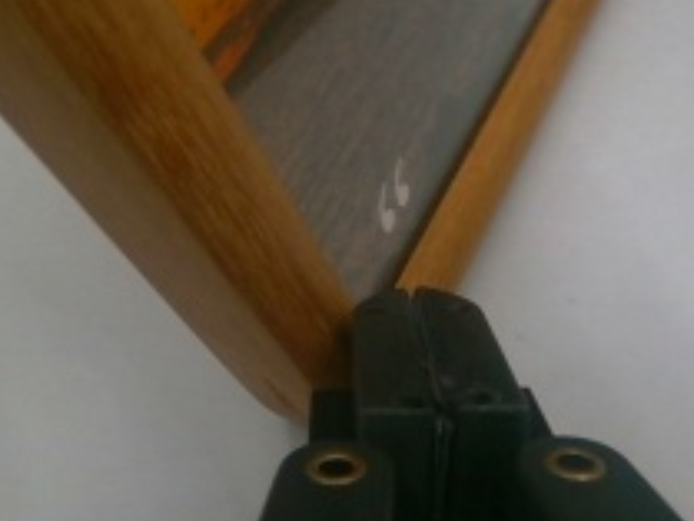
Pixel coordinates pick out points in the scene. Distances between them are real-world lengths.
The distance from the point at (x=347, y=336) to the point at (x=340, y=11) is 10 cm.
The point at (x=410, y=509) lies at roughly 7 cm from the camera.
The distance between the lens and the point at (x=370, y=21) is 17 cm.
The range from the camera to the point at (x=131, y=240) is 7 cm.
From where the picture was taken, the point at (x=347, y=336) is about 9 cm away.
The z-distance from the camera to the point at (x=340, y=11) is 17 cm.
